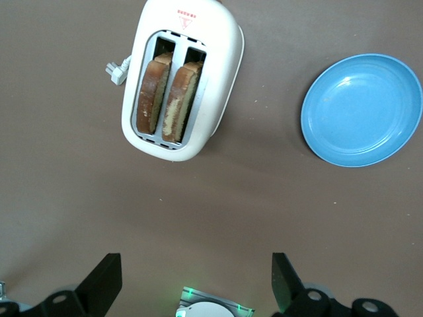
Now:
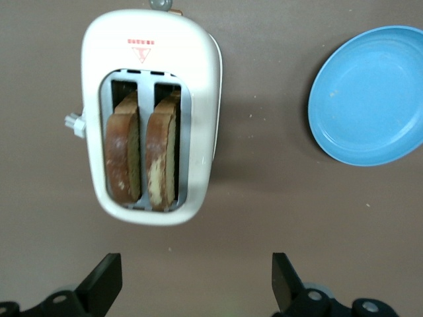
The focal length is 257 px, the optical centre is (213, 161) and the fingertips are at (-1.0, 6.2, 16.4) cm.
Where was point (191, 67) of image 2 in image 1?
[217, 41]
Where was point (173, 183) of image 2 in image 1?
[181, 127]
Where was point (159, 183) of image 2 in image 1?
[173, 117]
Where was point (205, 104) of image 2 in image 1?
[221, 71]
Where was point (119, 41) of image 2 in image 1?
[171, 9]
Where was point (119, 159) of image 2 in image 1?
[149, 92]
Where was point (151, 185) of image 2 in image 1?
[166, 118]
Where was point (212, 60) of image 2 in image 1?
[234, 40]
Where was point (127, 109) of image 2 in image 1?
[164, 61]
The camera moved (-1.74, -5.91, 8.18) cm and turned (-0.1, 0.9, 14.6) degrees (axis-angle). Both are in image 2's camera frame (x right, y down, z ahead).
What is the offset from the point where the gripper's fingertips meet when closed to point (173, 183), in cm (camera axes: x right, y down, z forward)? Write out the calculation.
In image 1: (181, 127)
Lens distortion: small
With the camera's turn undone = (181, 127) rotated by (0.1, -0.9, -14.6) degrees = (169, 136)
Shift in y = 136 - 183 = -47 px
Pixels from centre = 136 - 161 = -25 px
Depth = (focal length · move down - pixels from centre · move ahead) / shift = (257 · (-5.91) - (-25) · 8.18) / (-47) = (-1518.87 - (-204.5)) / (-47) = -1314.37 / (-47) = 28.0 cm
Right of the camera ≈ -4.5 cm
Down from the camera ≈ 2.5 cm
From the fingertips = (right, down, depth) - fingertips = (-4.5, 2.5, 28.0) - (-1.0, 6.2, 16.4) = (-3.5, -3.7, 11.6) cm
Between the fingers? no
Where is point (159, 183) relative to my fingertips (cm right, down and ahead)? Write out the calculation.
In image 1: (173, 117)
Lens distortion: small
With the camera's turn undone = (173, 117) rotated by (0.1, -0.9, -14.6) degrees = (159, 128)
Shift in y = 128 - 183 = -55 px
Pixels from centre = 128 - 161 = -33 px
Depth = (focal length · move down - pixels from centre · move ahead) / shift = (257 · (-5.91) - (-33) · 8.18) / (-55) = (-1518.87 - (-269.94)) / (-55) = -1248.93 / (-55) = 22.7 cm
Right of the camera = (x - centre x) · depth / focal length = (159 - 213) · 22.7 / 257 = -4.8 cm
Down from the camera = (y - centre y) · depth / focal length = (183 - 161) · 22.7 / 257 = 1.9 cm
From the fingertips = (right, down, depth) - fingertips = (-4.8, 1.9, 22.7) - (-1.0, 6.2, 16.4) = (-3.8, -4.3, 6.3) cm
Between the fingers? no
